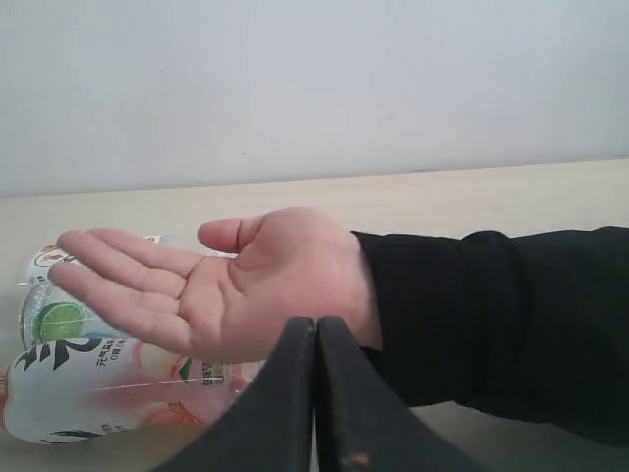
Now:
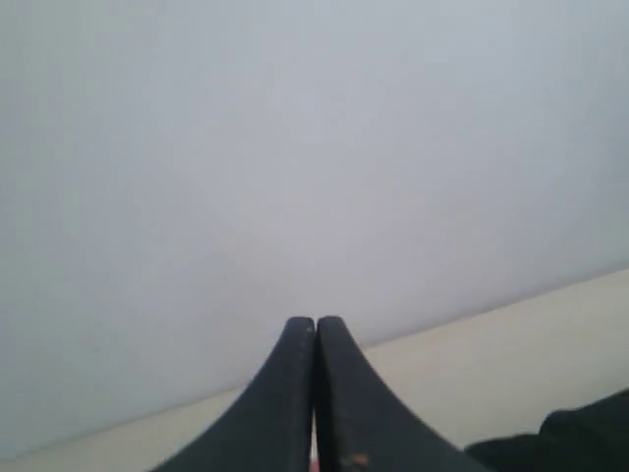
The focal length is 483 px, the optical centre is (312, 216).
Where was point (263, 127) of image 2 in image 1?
out of view
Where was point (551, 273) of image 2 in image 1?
[493, 149]
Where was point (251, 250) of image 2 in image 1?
[196, 44]
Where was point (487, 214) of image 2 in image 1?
[456, 73]
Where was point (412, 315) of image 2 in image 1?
[350, 158]
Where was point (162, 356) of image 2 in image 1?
[78, 137]
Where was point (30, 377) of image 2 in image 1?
out of view
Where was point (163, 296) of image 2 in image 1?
[86, 71]
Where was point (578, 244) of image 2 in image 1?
[528, 126]
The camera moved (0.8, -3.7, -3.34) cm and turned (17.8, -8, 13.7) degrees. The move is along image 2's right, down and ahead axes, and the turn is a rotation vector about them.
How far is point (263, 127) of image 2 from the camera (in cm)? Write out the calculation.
In image 1: out of view, so can't triangulate
Estimated depth ≈ 64.8 cm
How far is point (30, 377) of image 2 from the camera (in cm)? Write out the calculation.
In image 1: out of view, so can't triangulate
Estimated depth ≈ 74.6 cm
